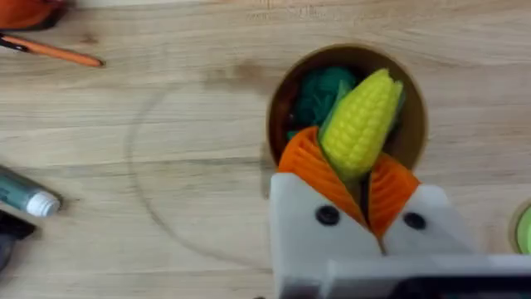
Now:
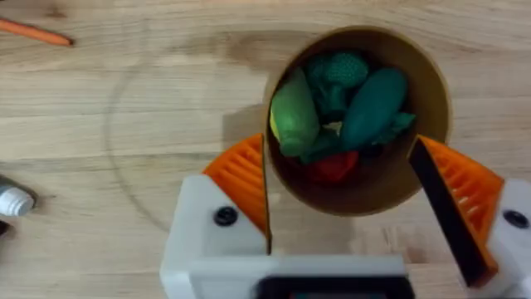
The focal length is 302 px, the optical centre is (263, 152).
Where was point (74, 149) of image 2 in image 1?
[97, 156]
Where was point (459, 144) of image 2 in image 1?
[443, 149]
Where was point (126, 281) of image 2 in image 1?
[140, 278]
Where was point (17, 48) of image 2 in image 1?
[53, 70]
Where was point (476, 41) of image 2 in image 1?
[454, 58]
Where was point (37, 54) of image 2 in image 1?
[70, 74]
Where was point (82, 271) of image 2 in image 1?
[100, 268]
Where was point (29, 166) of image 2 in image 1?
[57, 172]
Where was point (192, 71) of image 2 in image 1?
[204, 87]
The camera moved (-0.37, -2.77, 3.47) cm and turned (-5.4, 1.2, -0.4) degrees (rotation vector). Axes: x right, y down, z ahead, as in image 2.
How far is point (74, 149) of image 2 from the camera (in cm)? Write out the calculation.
Match in image 1: (97, 156)
Lens distortion: small
Corrected for the turn = (97, 156) rotated by (5.4, -1.2, 0.4) degrees = (88, 126)
Shift in y = 126 - 149 = -23 px
Pixels from centre = 126 - 152 = -26 px
Depth = (focal length × move down - pixels from centre × move ahead) / shift = (302 × (-2.77) - (-26) × 3.47) / (-23) = (-836.54 - (-90.22)) / (-23) = -746.32 / (-23) = 32.4 cm
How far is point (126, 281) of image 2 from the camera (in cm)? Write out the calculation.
Match in image 1: (140, 278)
Lens distortion: small
Corrected for the turn = (140, 278) rotated by (5.4, -1.2, 0.4) degrees = (136, 246)
Shift in y = 246 - 281 = -35 px
Pixels from centre = 246 - 152 = 94 px
Depth = (focal length × move down - pixels from centre × move ahead) / shift = (302 × (-2.77) - 94 × 3.47) / (-35) = (-836.54 - 326.18) / (-35) = -1162.72 / (-35) = 33.2 cm
